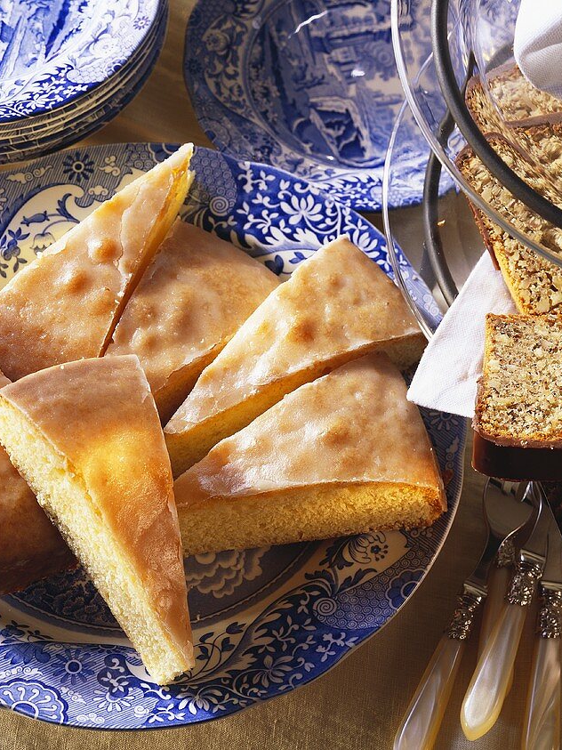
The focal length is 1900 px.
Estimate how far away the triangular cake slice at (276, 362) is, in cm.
88.2
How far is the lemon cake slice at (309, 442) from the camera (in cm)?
84.6
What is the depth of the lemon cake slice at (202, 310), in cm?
89.5
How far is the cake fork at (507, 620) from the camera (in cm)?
83.4
